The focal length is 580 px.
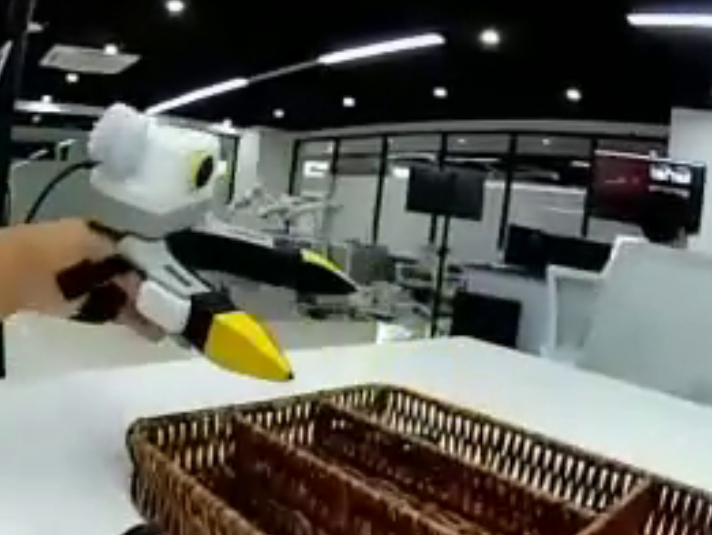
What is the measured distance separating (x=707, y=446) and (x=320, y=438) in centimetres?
47.8

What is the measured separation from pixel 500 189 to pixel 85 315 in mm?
5672

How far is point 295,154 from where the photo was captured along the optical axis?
5.952 meters

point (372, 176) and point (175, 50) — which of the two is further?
point (372, 176)

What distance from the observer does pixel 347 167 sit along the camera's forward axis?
19.424 feet

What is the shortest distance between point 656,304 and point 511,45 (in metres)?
4.242

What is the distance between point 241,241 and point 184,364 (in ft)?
1.220

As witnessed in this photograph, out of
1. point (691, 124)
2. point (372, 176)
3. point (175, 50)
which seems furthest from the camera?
point (372, 176)

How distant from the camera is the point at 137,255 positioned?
32.1 centimetres

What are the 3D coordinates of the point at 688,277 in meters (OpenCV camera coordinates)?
(0.601, -0.008, 0.928)

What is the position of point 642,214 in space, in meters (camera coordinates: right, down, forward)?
(1.475, -0.331, 2.747)

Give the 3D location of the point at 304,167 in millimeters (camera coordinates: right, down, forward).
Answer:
(-530, -1050, 5962)

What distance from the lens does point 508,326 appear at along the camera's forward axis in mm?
3987

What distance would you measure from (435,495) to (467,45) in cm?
496.4

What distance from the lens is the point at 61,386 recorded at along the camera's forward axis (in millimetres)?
558

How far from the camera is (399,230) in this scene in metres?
5.712

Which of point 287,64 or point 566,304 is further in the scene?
point 287,64

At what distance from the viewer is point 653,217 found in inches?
105.96

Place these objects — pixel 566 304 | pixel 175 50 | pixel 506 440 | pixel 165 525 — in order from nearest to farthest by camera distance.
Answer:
pixel 165 525, pixel 506 440, pixel 566 304, pixel 175 50

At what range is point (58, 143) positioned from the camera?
528.5 cm

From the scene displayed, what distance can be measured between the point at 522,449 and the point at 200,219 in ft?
0.937

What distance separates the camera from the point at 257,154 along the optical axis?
572.1 centimetres

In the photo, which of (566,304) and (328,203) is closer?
(566,304)
